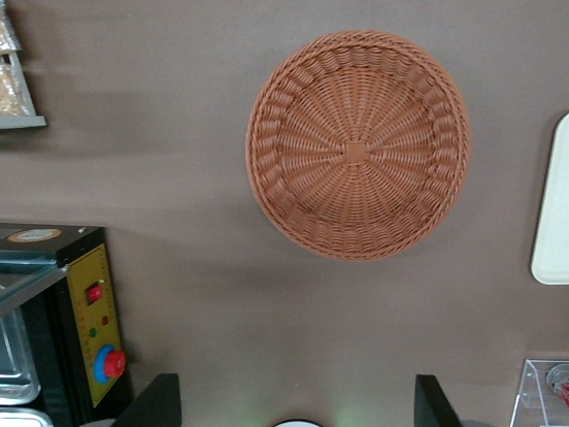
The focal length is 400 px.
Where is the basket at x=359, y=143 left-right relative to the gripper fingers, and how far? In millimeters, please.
55 millimeters right, more or less.
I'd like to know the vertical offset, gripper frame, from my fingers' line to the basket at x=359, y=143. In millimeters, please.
Jog 137 millimeters up.
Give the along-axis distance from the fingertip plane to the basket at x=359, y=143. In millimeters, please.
Roughly 425 millimeters.
